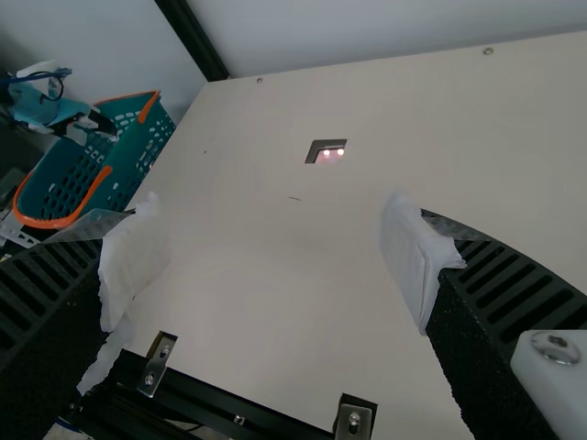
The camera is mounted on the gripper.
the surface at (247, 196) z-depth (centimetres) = 59.1
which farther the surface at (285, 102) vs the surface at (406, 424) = surface at (285, 102)
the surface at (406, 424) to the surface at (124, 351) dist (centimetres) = 39.5
